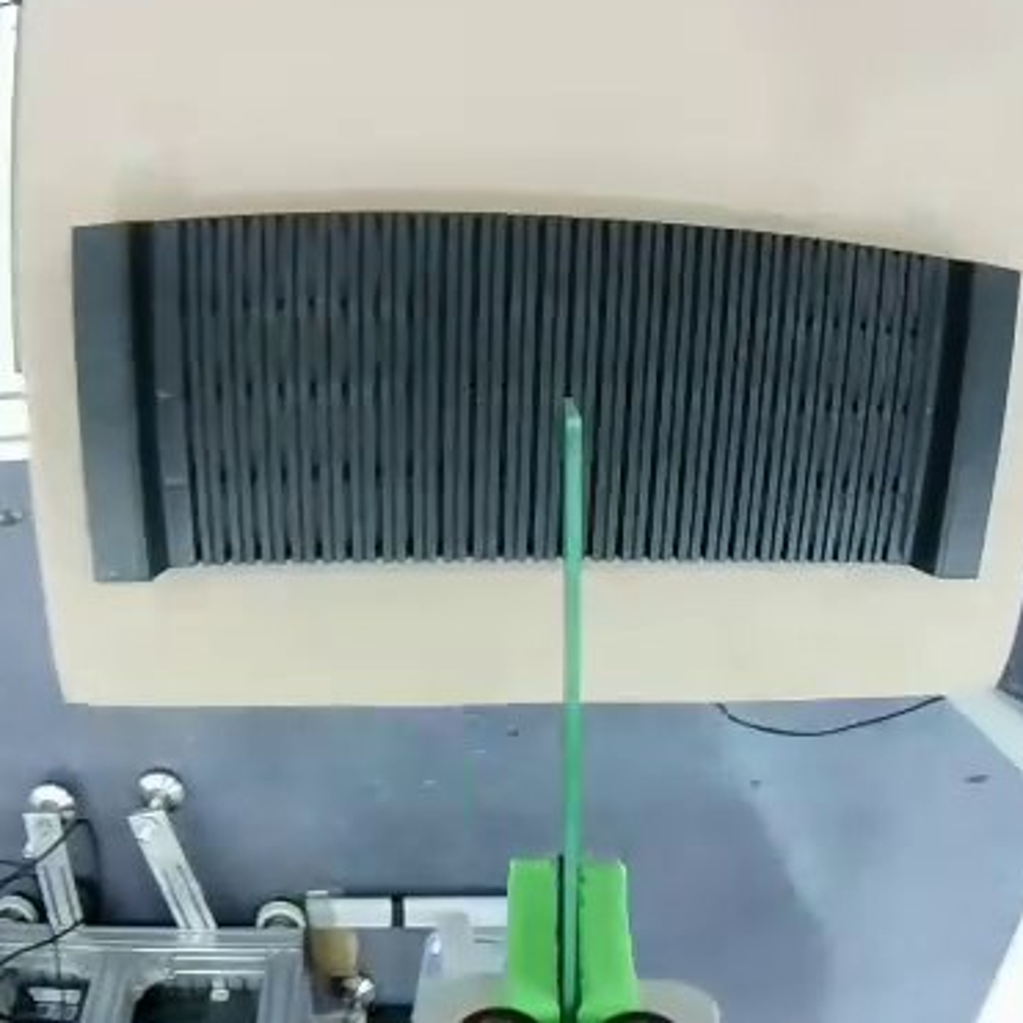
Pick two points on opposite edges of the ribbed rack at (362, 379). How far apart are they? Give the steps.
Actual size ≈ 17.8 cm
Edge pixels: (543, 215), (544, 560)
Apparent size = sqrt((544 - 543)^2 + (560 - 215)^2) = 345 px
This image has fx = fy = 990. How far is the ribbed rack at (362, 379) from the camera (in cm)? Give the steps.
Distance = focal length * actual size / apparent size = 990 * 17.8 / 345 = 51.1 cm
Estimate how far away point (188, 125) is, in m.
0.420
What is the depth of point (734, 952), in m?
1.866
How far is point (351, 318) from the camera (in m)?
0.454
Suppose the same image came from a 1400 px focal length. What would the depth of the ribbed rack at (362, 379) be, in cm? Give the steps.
Distance = focal length * actual size / apparent size = 1400 * 17.8 / 345 = 72.2 cm
